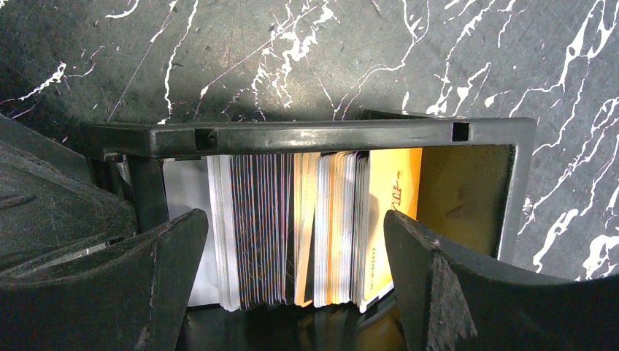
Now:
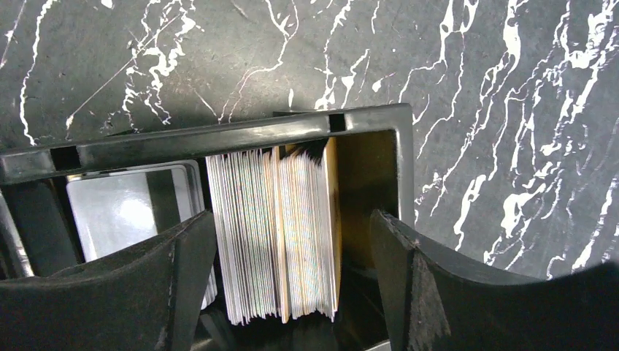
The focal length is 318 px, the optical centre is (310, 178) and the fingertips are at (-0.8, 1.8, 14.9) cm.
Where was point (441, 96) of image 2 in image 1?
[552, 121]
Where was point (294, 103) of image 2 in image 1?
[407, 106]
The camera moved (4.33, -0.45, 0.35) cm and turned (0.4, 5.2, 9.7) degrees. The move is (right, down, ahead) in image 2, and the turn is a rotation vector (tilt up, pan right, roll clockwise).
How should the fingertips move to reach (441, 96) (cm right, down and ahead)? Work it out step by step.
Same point in image 1: (552, 121)
Lens distortion: small
With the camera's turn undone = (552, 121) rotated by (-0.4, -5.2, -9.7) degrees = (497, 91)
Shift in x = 497 - 441 = 56 px
Pixels from centre = 497 - 310 = 187 px
Depth = (focal length * move right - pixels from centre * move ahead) / shift = (318 * 4.33 - 187 * 0.35) / 56 = (1376.94 - 65.45) / 56 = 1311.49 / 56 = 23.4 cm
Right of the camera ~ 9.8 cm
Down from the camera ~ -6.1 cm
Offset = (right, down, depth) - fingertips = (9.8, -6.1, 23.4) - (-0.8, 1.8, 14.9) = (10.6, -7.9, 8.5) cm
Would the fingertips close on that exact spot? no
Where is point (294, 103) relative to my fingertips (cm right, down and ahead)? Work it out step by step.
Same point in image 1: (407, 106)
Lens distortion: small
With the camera's turn undone = (407, 106) rotated by (-0.4, -5.2, -9.7) degrees = (363, 97)
Shift in x = 363 - 294 = 69 px
Pixels from centre = 363 - 310 = 53 px
Depth = (focal length * move right - pixels from centre * move ahead) / shift = (318 * 4.33 - 53 * 0.35) / 69 = (1376.94 - 18.55) / 69 = 1358.39 / 69 = 19.7 cm
Right of the camera = (x - centre x) * depth / focal length = (294 - 310) * 19.7 / 318 = -1.0 cm
Down from the camera = (y - centre y) * depth / focal length = (103 - 178) * 19.7 / 318 = -4.6 cm
Offset = (right, down, depth) - fingertips = (-1.0, -4.6, 19.7) - (-0.8, 1.8, 14.9) = (-0.2, -6.4, 4.8) cm
Would the fingertips close on that exact spot? no
